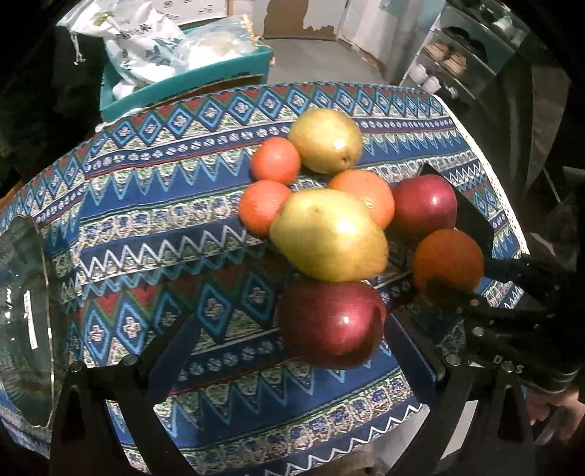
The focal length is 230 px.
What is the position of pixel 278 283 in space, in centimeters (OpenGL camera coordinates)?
(-1.0, -3.0, -18.3)

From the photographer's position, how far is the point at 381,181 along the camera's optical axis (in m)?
0.177

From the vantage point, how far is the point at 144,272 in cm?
15.0

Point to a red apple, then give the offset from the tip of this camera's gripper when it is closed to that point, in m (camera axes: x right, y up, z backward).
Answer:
[331, 324], offset (0.022, -0.007, 0.016)

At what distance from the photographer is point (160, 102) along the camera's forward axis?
0.292 meters

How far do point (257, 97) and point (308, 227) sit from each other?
0.670 ft

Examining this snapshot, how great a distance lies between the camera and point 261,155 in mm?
176

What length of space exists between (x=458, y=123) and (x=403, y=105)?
0.141 metres

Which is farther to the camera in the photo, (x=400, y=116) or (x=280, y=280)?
(x=400, y=116)

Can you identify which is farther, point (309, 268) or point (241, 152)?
point (241, 152)

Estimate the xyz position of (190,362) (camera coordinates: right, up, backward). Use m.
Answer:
(-0.074, -0.085, -0.138)

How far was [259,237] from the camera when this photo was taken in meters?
0.193

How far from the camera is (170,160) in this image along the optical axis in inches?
7.56

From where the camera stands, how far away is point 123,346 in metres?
0.123

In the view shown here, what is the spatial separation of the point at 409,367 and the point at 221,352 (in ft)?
0.425

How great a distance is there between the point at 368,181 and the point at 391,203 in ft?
0.093

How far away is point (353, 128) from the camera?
0.183m

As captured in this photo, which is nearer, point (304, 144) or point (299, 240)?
point (299, 240)
